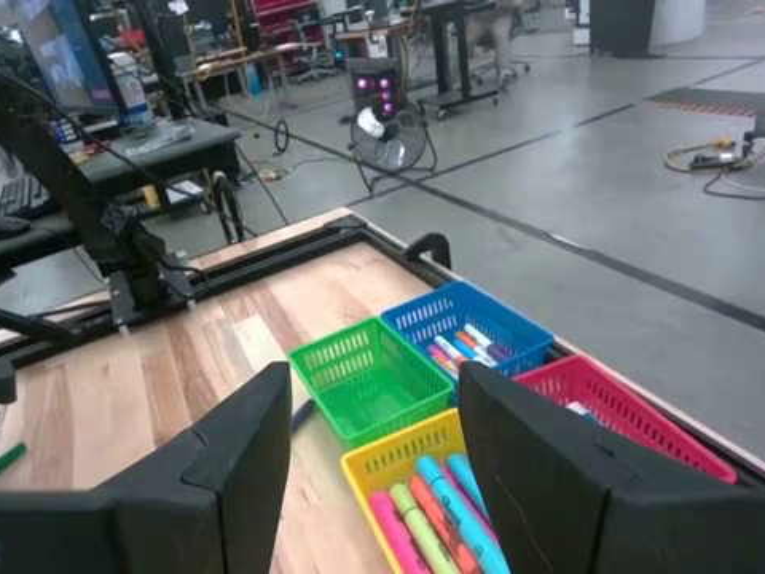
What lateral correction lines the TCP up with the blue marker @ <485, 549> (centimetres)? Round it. 10 to the right
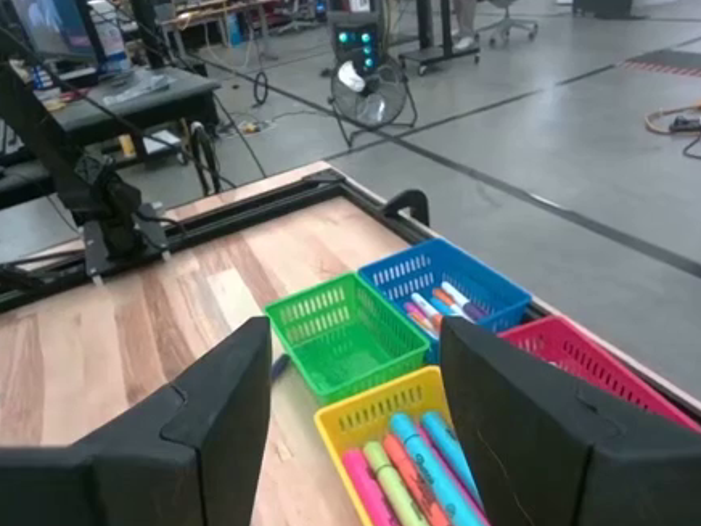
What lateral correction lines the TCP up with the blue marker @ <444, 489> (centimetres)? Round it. 9 to the right
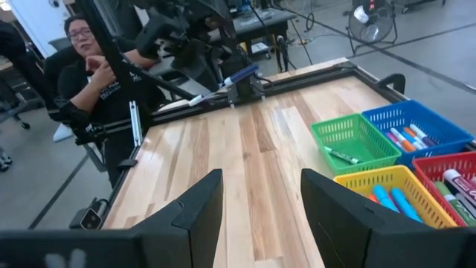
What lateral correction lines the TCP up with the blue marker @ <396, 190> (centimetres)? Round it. 23 to the right
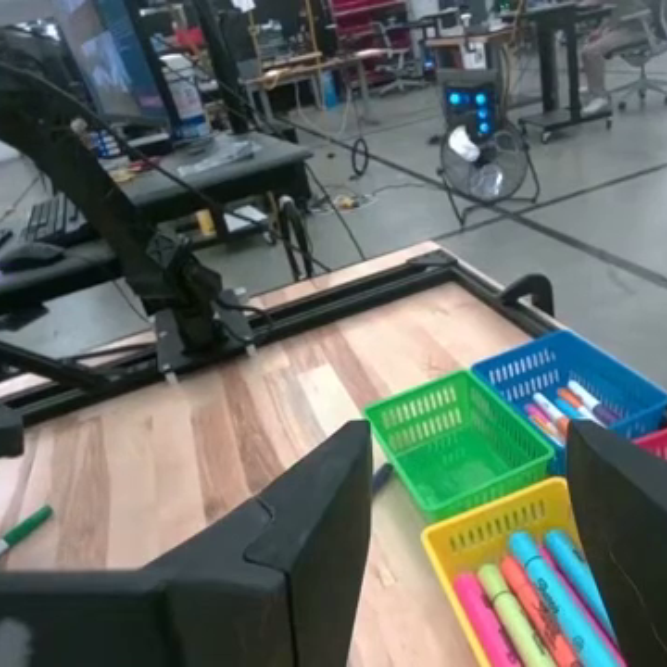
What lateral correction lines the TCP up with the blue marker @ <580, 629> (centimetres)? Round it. 9 to the right
